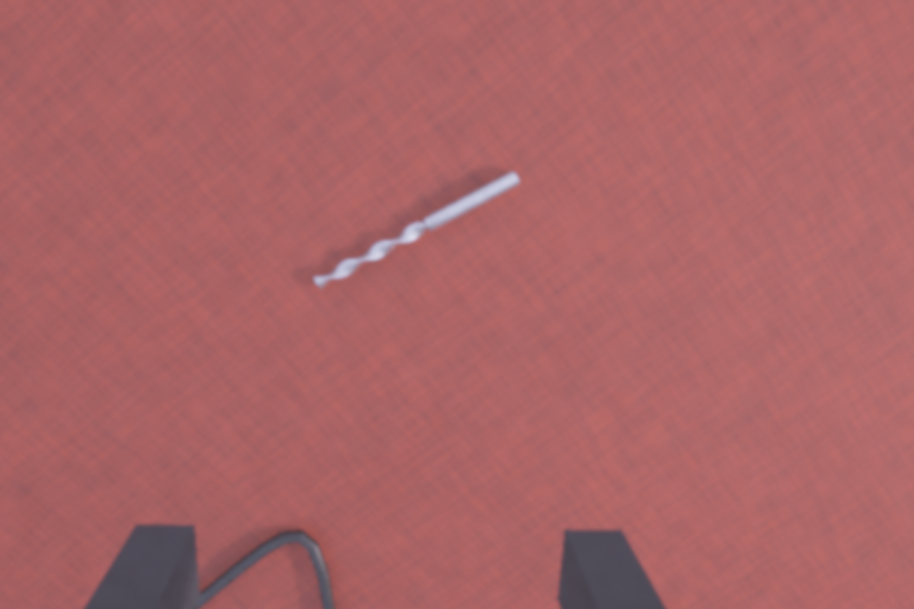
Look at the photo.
Along the tool's pointing axis, how far past the tip is the drill bit? Answer: 6.3 centimeters
what's the side-to-side gap from the fingers to the drill bit Answer: 1.3 centimeters right
